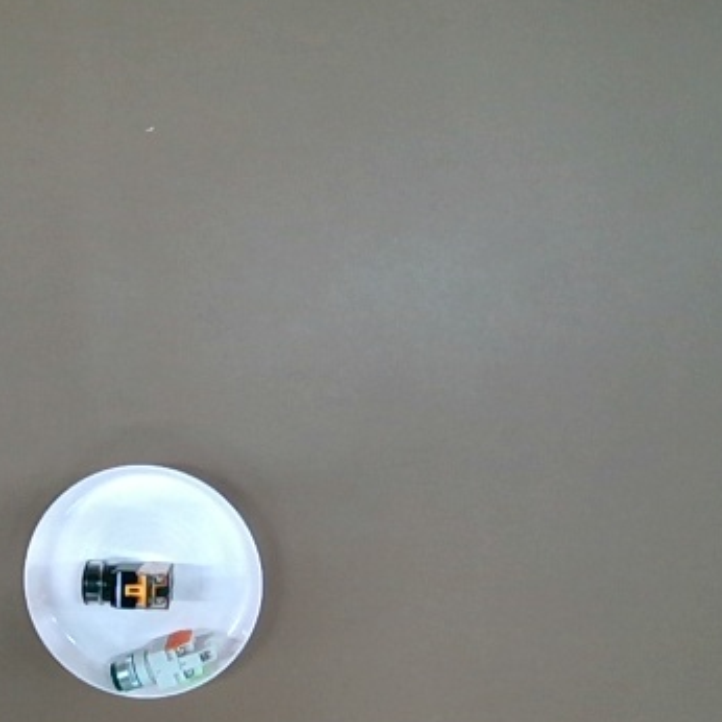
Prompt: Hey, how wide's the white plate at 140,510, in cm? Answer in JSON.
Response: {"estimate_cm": 18.4}

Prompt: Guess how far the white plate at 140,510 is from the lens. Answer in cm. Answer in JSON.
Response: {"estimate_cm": 63.0}

